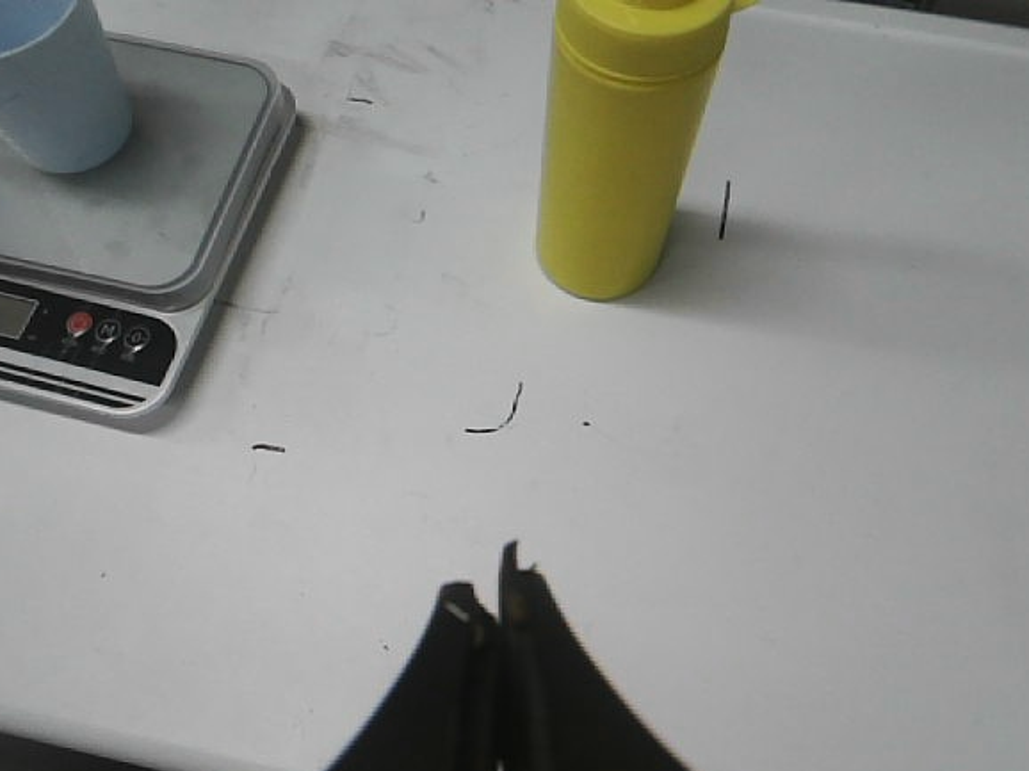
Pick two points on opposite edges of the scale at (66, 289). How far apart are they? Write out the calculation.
Physical span ≈ 19.7 cm
Opposite edges: (16, 397), (160, 42)
Apparent span = √((160 − 16)² + (397 − 42)²) = 383 px
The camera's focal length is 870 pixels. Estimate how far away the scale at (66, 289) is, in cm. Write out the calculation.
Distance = focal length × physical span / apparent span = 870 × 19.7 / 383 = 44.7 cm
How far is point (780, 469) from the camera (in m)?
0.401
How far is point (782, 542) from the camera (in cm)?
38.5
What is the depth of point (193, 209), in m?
0.418
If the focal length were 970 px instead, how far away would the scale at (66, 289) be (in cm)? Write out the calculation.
Distance = focal length × physical span / apparent span = 970 × 19.7 / 383 = 49.9 cm
